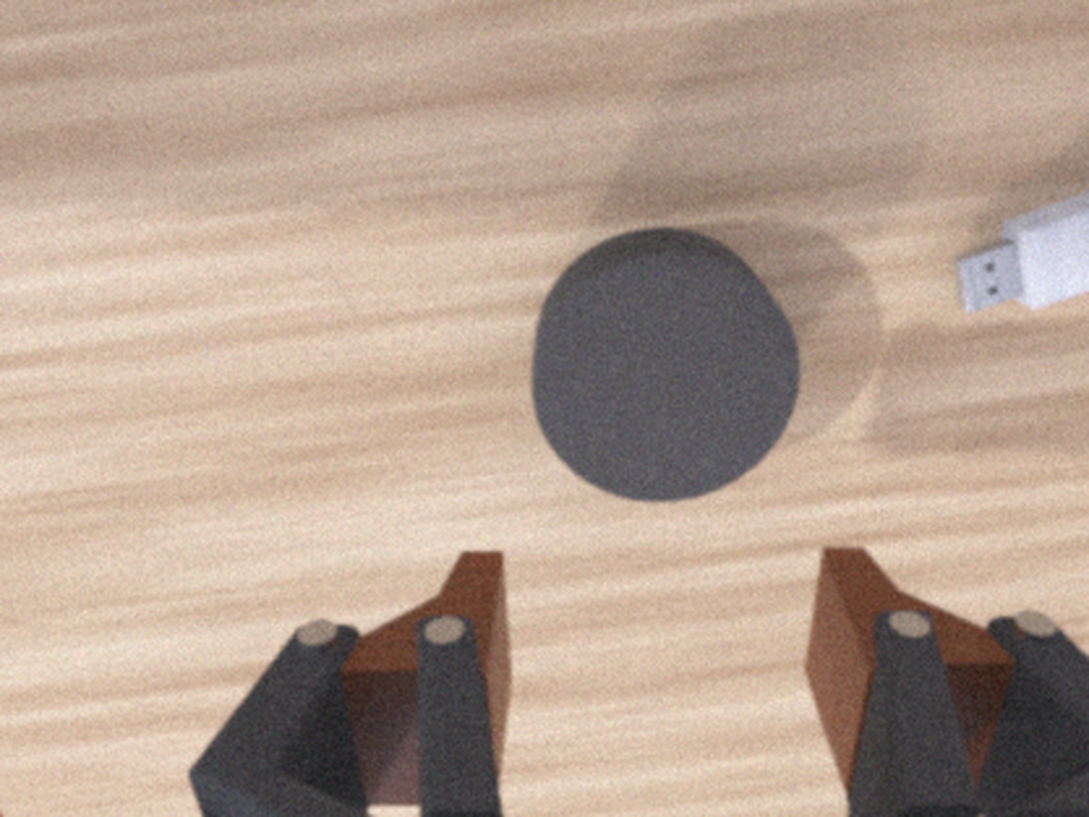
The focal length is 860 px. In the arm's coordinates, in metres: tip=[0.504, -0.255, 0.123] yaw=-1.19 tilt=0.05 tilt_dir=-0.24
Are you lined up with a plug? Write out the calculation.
Plug: pixel (1082, 244)
Spot straight below the gripper: (631, 440)
Gap right in the image ≈ 0.092 m
Gap up in the image ≈ 0.036 m
Image right, in the arm's axes = (cos(yaw), sin(yaw)) = (cos(-1.19), sin(-1.19)) = (0.372, -0.928)
Image up, in the arm's axes = (-sin(yaw), cos(yaw)) = (0.928, 0.372)
Move = gap right × image right + gap up × image up = 0.092 × (0.372, -0.928) + 0.036 × (0.928, 0.372) = (0.068, -0.072) m
Target = tip + move = (0.504, -0.255) + (0.068, -0.072) = (0.572, -0.327) m
Distance to move = √(0.068² + (-0.072)²) = 0.099 m
Lined up (within 0.02 m)? 0.099 ≥ 0.02, so no
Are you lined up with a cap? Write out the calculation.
Cap: pixel (662, 366)
Spot straight below the gripper: (631, 440)
Gap right in the image ≈ 0.006 m
Gap up in the image ≈ 0.017 m
Image right, in the arm's axes = (cos(yaw), sin(yaw)) = (cos(-1.19), sin(-1.19)) = (0.372, -0.928)
Image up, in the arm's axes = (-sin(yaw), cos(yaw)) = (0.928, 0.372)
Move = gap right × image right + gap up × image up = 0.006 × (0.372, -0.928) + 0.017 × (0.928, 0.372) = (0.018, 0.001) m
Target = tip + move = (0.504, -0.255) + (0.018, 0.001) = (0.522, -0.254) m
Distance to move = √(0.018² + 0.001²) = 0.018 m
Lined up (within 0.02 m)? 0.018 < 0.02, so yes
